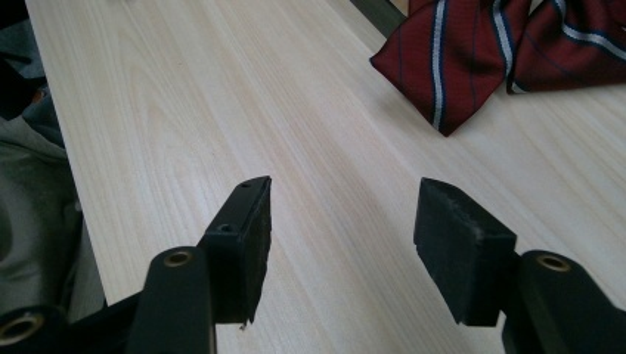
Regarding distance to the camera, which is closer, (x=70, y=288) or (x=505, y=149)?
(x=505, y=149)

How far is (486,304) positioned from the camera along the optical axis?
0.07m

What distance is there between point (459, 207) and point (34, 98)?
0.44 m

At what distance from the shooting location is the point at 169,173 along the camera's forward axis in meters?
0.21

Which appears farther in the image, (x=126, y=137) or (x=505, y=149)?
(x=126, y=137)

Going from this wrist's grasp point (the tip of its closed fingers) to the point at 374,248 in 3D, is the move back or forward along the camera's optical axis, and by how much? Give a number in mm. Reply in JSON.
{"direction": "forward", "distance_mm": 56}

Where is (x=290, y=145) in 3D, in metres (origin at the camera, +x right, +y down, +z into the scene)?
(-0.013, -0.020, 0.196)

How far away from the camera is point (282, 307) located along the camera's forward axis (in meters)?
0.17

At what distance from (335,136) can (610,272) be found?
148 mm

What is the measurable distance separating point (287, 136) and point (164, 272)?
142 mm

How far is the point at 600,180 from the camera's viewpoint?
16.0 centimetres

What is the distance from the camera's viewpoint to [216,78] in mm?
221

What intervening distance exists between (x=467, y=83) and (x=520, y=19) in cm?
4.1

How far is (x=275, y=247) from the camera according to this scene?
178 millimetres

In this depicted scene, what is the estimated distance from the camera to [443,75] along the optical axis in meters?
0.17

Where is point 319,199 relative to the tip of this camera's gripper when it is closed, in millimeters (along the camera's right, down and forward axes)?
(-5, 4, 70)

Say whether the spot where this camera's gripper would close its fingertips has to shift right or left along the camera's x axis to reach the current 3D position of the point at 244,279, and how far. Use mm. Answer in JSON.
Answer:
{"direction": "left", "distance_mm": 25}

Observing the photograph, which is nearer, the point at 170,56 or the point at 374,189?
the point at 374,189

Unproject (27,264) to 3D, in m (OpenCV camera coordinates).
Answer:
(-0.210, 0.064, 0.234)

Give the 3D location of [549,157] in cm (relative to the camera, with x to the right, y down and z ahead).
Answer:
(12.5, -1.1, 16.7)

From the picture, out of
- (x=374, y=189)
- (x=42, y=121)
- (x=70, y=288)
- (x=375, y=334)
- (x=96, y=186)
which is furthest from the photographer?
(x=42, y=121)

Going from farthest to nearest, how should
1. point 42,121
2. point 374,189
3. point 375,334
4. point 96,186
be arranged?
point 42,121
point 96,186
point 374,189
point 375,334

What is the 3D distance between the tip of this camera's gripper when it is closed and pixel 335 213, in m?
0.07

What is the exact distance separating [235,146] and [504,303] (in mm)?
166

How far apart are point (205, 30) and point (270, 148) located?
0.11 metres

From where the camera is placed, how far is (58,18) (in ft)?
0.90

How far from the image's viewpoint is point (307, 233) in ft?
0.58
